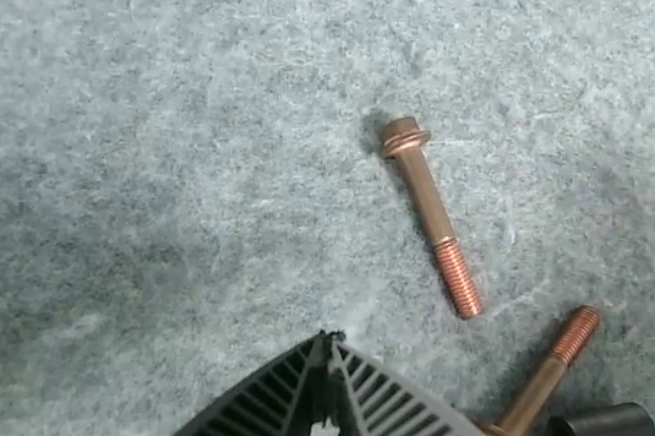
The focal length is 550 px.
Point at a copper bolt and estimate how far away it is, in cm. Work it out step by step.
Pixel: (403, 137)
Edge pixels: (398, 118), (458, 314)
Span in the image = sqrt((458 - 398)**2 + (314 - 118)**2) = 205 px
Physical span ~ 7.3 cm
Distance from the camera = focal length * physical span / span in the image = 550 * 7.3 / 205 = 19.6 cm
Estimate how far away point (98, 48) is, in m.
0.184
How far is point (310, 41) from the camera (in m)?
0.209
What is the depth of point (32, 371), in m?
0.154
